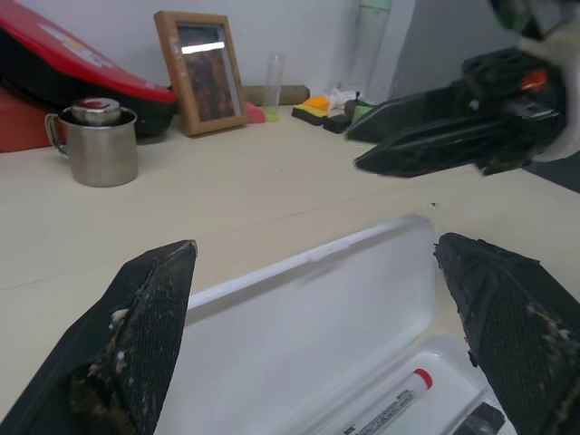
what depth is the spot at [88, 134] at
In cm, please. Roughly 35.6 cm.
Estimate the real-world distance between the spot at [105, 165] and the spot at [439, 139]. In cm, please. Roughly 33.9 cm.
What is the distance between the camera and the spot at [36, 34]? In cm, please. Roughly 38.6 cm.
How far away does the spot at [515, 127] sit from the point where this was shot? In cm, please. Roughly 17.1 cm.
